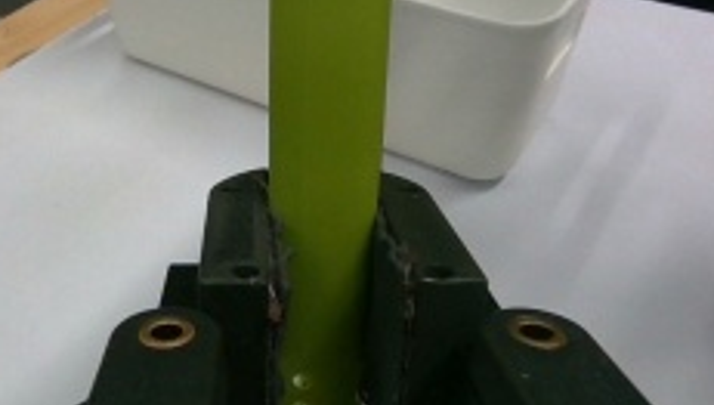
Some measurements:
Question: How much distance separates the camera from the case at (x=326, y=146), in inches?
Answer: Roughly 3.4 inches from the viewpoint.

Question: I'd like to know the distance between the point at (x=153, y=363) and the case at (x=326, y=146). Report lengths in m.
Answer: My estimate is 0.035 meters.

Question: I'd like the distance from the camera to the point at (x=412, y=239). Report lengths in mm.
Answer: About 86 millimeters.

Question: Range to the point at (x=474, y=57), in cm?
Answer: I'd say 29.7 centimeters.

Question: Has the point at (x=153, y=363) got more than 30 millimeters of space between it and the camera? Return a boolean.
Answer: true

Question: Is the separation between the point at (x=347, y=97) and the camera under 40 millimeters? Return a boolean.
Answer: false

